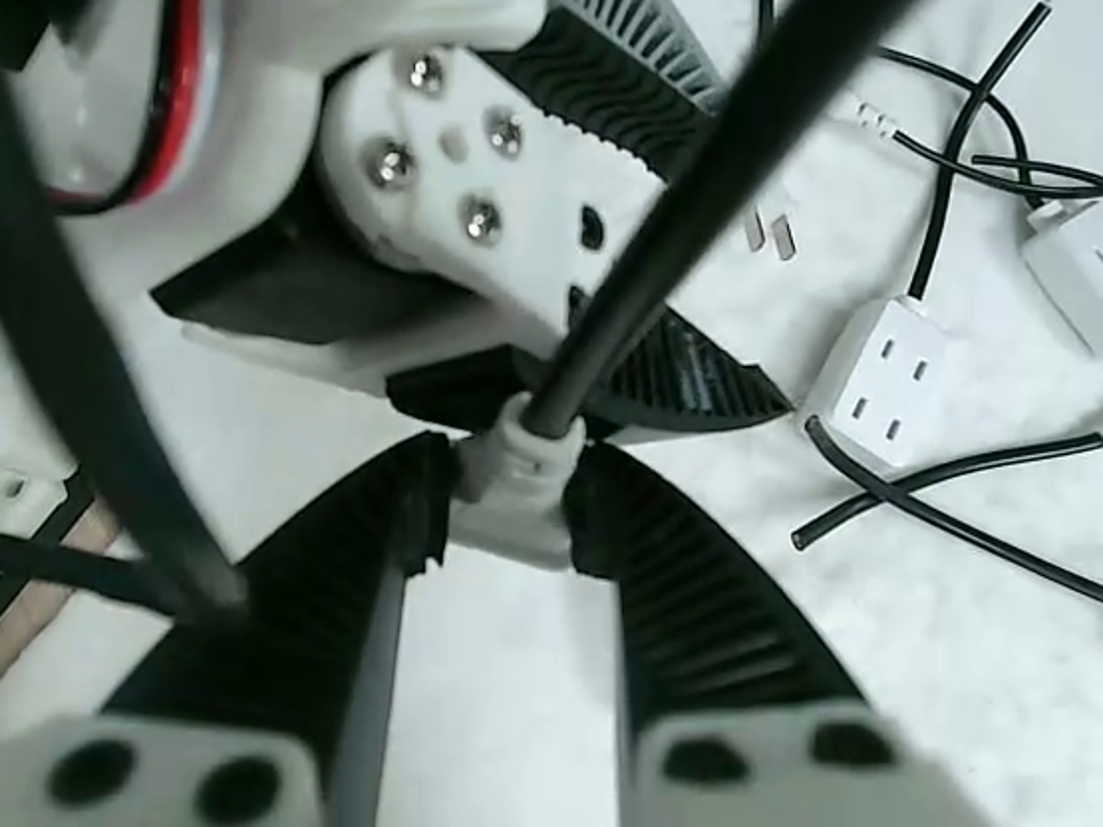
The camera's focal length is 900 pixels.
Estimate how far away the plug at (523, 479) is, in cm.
13.6
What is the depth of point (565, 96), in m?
0.14
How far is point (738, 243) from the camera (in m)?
0.30
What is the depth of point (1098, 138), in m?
0.34
